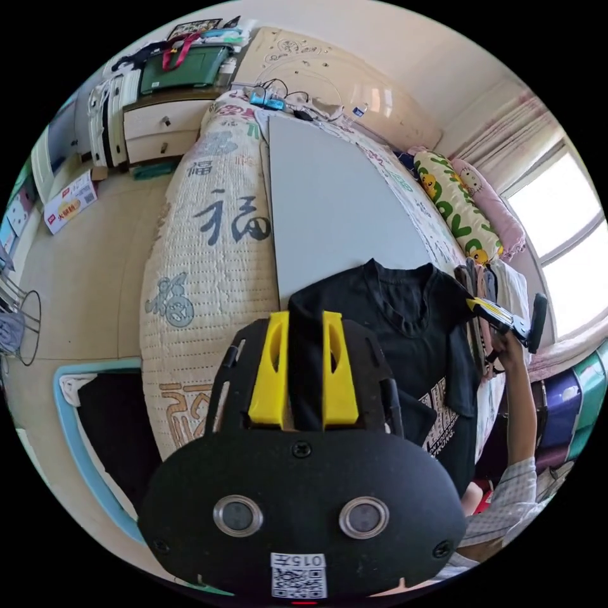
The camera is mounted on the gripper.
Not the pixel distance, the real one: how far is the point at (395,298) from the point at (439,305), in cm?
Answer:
14.5 cm
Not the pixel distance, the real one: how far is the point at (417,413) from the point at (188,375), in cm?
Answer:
27.4 cm
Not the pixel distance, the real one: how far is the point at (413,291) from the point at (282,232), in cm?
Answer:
22.9 cm
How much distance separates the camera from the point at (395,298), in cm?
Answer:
24.1 cm
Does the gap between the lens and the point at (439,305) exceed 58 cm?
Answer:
nope
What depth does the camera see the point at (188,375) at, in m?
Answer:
0.133 m
